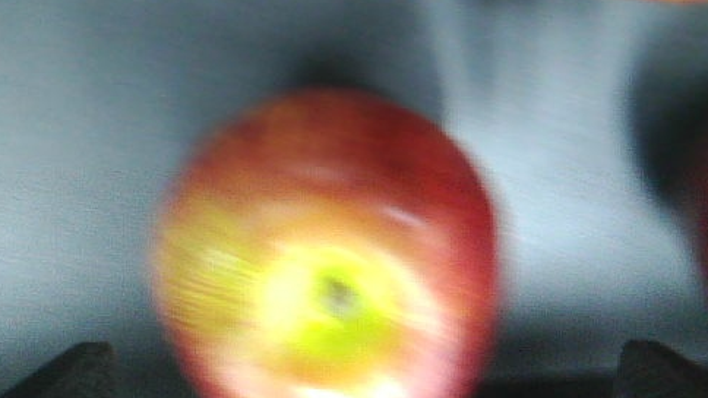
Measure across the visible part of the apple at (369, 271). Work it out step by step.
Real size ≈ 6.6 cm
Opposite edges: (152, 271), (496, 271)
Size in pixels = 496 - 152 = 344 px
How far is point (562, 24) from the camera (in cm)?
18.9
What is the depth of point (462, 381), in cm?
14.2
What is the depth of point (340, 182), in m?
0.12
